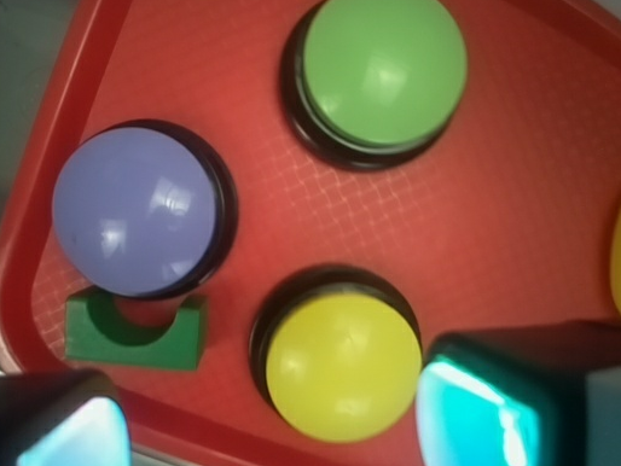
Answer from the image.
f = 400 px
I'd like the distance from the camera to the spot at [213, 105].
A) 186 millimetres B) 399 millimetres
A
Looking at this photo, what's the depth of the spot at [81, 120]?
A) 98 millimetres B) 175 millimetres
B
Find the depth of the spot at [470, 286].
A) 301 millimetres B) 438 millimetres C) 207 millimetres
C
How far back from the lens is the spot at [582, 186]?
A) 135 millimetres B) 336 millimetres C) 530 millimetres D) 213 millimetres
D
Pick the farther one: the spot at [479, 256] or the spot at [276, 318].
A) the spot at [479, 256] B) the spot at [276, 318]
A
distance from camera to the spot at [539, 53]?
A) 957 millimetres B) 443 millimetres C) 2065 millimetres D) 205 millimetres
D
